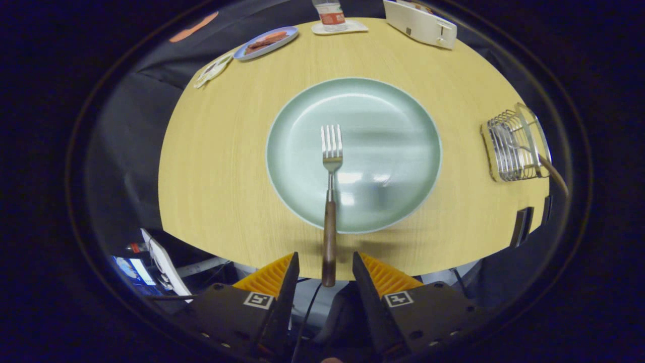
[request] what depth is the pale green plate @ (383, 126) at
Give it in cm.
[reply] The pale green plate @ (383, 126) sits about 17.9 centimetres away.
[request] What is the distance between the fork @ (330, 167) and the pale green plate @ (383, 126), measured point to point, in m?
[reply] About 0.088 metres.
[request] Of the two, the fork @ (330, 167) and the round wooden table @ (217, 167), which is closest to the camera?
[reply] It's the fork.
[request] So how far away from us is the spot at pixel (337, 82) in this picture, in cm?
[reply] I'd say 17.7 centimetres.
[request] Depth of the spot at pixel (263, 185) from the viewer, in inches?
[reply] I'd estimate 8.5 inches.
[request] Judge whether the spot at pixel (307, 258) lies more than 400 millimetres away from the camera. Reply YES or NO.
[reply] NO.
